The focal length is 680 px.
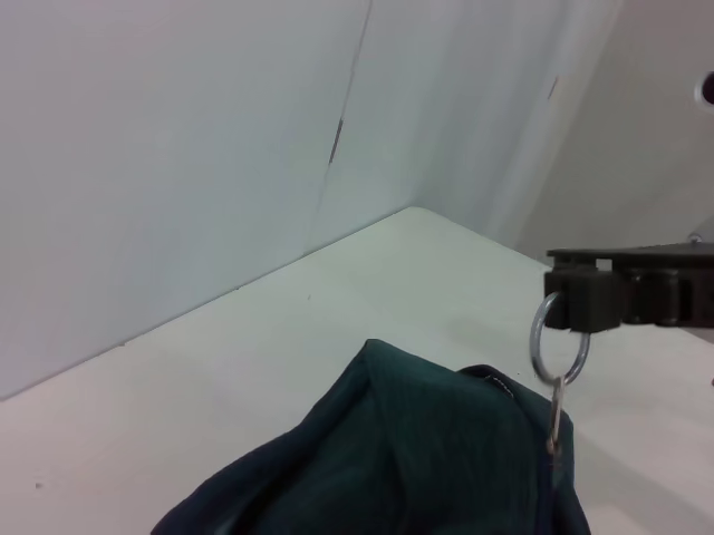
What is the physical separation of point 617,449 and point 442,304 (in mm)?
212

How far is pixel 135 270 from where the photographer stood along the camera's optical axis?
0.471 metres

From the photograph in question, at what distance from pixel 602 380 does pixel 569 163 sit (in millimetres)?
1038

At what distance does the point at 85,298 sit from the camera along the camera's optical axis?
1.450 ft

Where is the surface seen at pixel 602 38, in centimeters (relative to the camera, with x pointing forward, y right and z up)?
(140.5, 51.7, 47.7)

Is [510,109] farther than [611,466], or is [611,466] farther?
[510,109]

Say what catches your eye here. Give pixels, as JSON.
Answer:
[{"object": "ring", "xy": [559, 340]}]

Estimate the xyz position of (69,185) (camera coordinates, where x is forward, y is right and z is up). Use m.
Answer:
(0.384, -0.157, 0.048)

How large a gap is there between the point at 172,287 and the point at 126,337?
4.9 cm

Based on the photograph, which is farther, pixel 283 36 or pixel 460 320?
pixel 460 320

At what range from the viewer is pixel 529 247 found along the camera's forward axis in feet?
5.569

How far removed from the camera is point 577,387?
24.85 inches

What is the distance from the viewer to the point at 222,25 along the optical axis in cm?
42.7

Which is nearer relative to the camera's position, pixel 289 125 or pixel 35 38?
pixel 35 38

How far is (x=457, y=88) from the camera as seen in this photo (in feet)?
2.734

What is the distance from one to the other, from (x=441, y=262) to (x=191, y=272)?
0.334 metres

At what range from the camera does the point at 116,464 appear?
41.1cm

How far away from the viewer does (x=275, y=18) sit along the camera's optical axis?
0.467m
